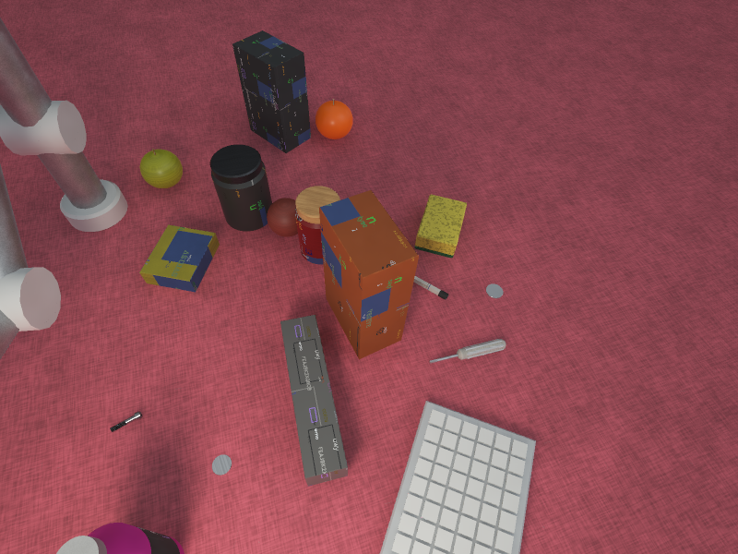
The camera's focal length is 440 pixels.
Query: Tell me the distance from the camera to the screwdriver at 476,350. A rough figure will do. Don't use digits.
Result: Fifty-six centimetres
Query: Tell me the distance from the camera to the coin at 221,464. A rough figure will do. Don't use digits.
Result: Forty-eight centimetres
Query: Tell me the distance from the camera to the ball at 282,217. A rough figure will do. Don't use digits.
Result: Sixty-three centimetres
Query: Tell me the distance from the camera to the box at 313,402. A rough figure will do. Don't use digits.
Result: Forty-nine centimetres
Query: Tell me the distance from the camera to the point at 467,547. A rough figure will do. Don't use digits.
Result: Forty-three centimetres
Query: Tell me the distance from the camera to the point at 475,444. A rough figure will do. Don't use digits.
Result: Forty-nine centimetres
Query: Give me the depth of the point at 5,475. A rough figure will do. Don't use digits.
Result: Forty-seven centimetres
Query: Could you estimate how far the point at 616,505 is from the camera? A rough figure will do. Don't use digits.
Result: Forty-eight centimetres
